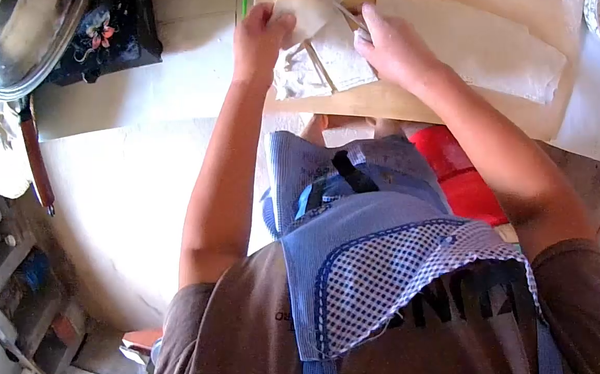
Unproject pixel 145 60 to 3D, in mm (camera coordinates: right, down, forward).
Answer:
(-279, -223, 487)

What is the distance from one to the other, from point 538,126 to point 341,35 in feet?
1.325

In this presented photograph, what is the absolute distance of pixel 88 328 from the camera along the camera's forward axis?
192.4cm

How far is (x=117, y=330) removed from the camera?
75.21 inches

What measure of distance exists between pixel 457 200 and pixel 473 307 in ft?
1.793

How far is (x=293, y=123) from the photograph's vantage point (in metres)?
1.353

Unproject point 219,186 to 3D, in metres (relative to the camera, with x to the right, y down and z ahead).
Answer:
(-0.091, -0.001, 0.353)

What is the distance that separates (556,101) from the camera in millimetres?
440

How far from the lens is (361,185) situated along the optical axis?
0.499 meters

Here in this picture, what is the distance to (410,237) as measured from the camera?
0.819ft

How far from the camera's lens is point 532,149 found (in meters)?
0.270

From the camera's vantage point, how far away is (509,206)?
29.5cm

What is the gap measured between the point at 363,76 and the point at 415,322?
38.4 centimetres

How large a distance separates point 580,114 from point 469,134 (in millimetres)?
402

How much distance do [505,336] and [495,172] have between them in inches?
7.49

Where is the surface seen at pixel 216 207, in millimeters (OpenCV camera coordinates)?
(-93, 22, 349)

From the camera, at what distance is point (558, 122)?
0.463 m
